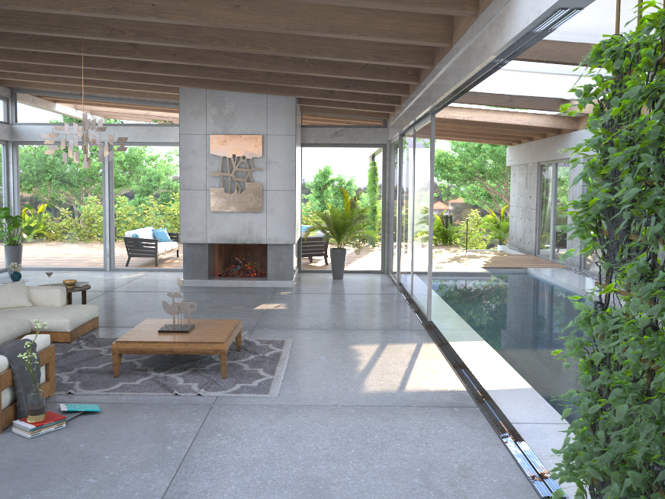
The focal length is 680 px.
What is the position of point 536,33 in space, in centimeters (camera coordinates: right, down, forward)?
(127, -135, 421)

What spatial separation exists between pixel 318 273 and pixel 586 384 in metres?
11.2

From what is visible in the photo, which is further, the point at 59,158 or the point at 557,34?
the point at 59,158

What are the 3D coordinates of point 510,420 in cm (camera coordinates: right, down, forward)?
(136, 130, 520)

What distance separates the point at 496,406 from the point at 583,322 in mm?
2802

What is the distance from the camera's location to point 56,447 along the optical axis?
4.55 meters

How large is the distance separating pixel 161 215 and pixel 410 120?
20.9ft

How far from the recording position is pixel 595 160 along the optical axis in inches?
106

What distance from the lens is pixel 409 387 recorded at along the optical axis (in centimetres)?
604

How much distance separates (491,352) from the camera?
738 centimetres

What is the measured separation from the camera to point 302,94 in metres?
11.1

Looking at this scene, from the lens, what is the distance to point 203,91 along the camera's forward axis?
11.7 meters

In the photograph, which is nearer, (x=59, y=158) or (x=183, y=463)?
(x=183, y=463)

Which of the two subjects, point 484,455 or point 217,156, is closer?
point 484,455

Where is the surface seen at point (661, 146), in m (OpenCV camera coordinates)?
(1.12, -0.35, 2.32)

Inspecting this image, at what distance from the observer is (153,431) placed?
487 cm

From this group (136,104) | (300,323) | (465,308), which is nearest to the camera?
(300,323)

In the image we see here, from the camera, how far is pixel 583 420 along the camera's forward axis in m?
2.96

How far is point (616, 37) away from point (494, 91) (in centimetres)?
915

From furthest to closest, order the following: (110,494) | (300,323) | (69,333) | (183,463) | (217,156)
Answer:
(217,156)
(300,323)
(69,333)
(183,463)
(110,494)

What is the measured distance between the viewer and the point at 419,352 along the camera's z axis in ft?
24.0

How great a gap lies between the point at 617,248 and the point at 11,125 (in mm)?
13764

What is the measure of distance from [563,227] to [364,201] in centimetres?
1123
